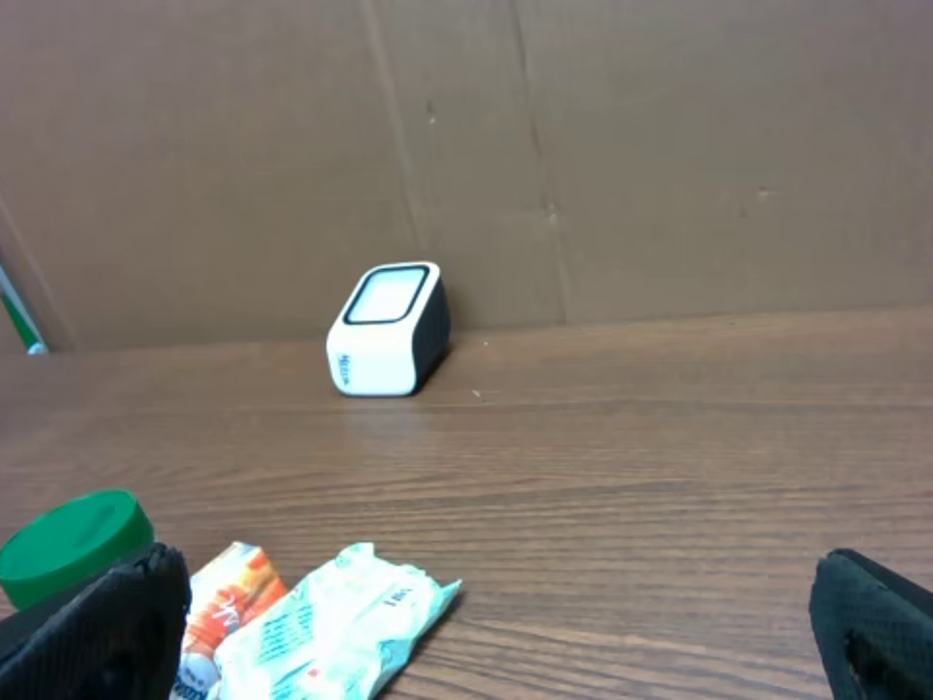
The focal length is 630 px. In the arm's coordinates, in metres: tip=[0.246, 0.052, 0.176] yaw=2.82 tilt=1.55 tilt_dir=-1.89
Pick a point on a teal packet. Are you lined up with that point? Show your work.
Teal packet: at (335, 623)
Going straight down, the gripper lands: below the image
Error right in the image ≈ -0.120 m
Error up in the image ≈ 0.151 m
Image right, in the arm's axes = (cos(yaw), sin(yaw)) = (cos(2.82), sin(2.82)) = (-0.949, 0.316)
Image up, in the arm's axes = (-sin(yaw), cos(yaw)) = (-0.316, -0.949)
Move = error right · image right + error up · image up = -0.120 · (-0.949, 0.316) + 0.151 · (-0.316, -0.949) = (0.066, -0.181) m
New position = tip + move = (0.246, 0.052) + (0.066, -0.181) = (0.312, -0.129) m
Length of the move = √(0.066² + (-0.181)²) = 0.193 m
Lined up (within 0.02 m)? 0.193 ≥ 0.02, so no
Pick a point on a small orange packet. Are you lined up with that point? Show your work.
Small orange packet: at (232, 595)
Going straight down, the gripper lands: below the image
Error right in the image ≈ -0.168 m
Error up in the image ≈ 0.156 m
Image right, in the arm's axes = (cos(yaw), sin(yaw)) = (cos(2.82), sin(2.82)) = (-0.949, 0.316)
Image up, in the arm's axes = (-sin(yaw), cos(yaw)) = (-0.316, -0.949)
Move = error right · image right + error up · image up = -0.168 · (-0.949, 0.316) + 0.156 · (-0.316, -0.949) = (0.110, -0.201) m
New position = tip + move = (0.246, 0.052) + (0.110, -0.201) = (0.356, -0.149) m
Length of the move = √(0.110² + (-0.201)²) = 0.229 m
Lined up (within 0.02 m)? 0.229 ≥ 0.02, so no
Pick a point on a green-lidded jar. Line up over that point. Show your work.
Green-lidded jar: at (72, 549)
Going straight down, the gripper lands: below the image
Error right in the image ≈ -0.239 m
Error up in the image ≈ 0.162 m
Image right, in the arm's axes = (cos(yaw), sin(yaw)) = (cos(2.82), sin(2.82)) = (-0.949, 0.316)
Image up, in the arm's axes = (-sin(yaw), cos(yaw)) = (-0.316, -0.949)
Move = error right · image right + error up · image up = -0.239 · (-0.949, 0.316) + 0.162 · (-0.316, -0.949) = (0.176, -0.229) m
New position = tip + move = (0.246, 0.052) + (0.176, -0.229) = (0.422, -0.177) m
Length of the move = √(0.176² + (-0.229)²) = 0.289 m
Lined up before moving (within 0.02 m)? 0.289 ≥ 0.02, so no
